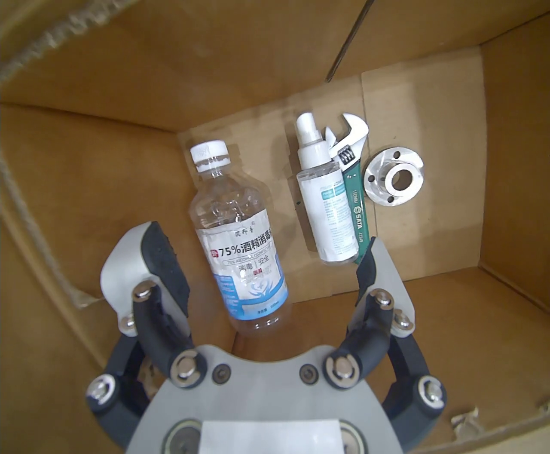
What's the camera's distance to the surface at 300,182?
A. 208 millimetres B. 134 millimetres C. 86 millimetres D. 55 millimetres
A.
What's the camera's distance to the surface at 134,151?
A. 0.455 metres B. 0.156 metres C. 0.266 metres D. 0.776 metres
B.
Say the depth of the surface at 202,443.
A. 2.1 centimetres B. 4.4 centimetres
B.
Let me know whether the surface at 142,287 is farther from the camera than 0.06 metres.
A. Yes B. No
A.
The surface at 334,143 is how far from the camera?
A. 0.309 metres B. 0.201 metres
B.
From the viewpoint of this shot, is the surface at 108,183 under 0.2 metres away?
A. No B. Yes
B.
